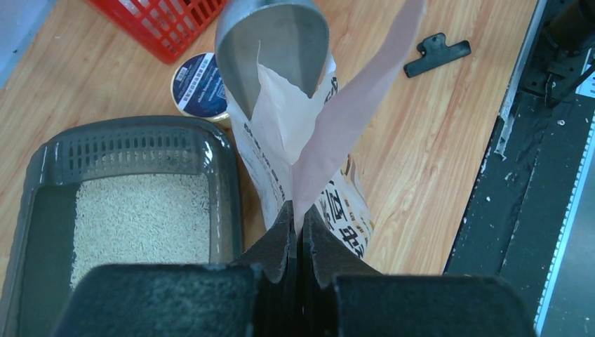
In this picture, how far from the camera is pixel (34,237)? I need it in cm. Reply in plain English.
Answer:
Pixel (34,237) is at a depth of 34.8 centimetres.
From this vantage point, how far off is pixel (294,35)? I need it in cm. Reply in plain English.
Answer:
Looking through the camera, pixel (294,35) is about 19.6 centimetres away.
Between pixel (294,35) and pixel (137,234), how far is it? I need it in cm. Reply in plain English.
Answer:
A string stretched from pixel (137,234) to pixel (294,35) would measure 35.2 centimetres.
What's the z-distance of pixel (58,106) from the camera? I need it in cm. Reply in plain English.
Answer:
Relative to the camera, pixel (58,106) sits at a depth of 45.8 centimetres.
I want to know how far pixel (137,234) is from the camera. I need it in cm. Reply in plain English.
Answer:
The camera is separated from pixel (137,234) by 40.9 centimetres.
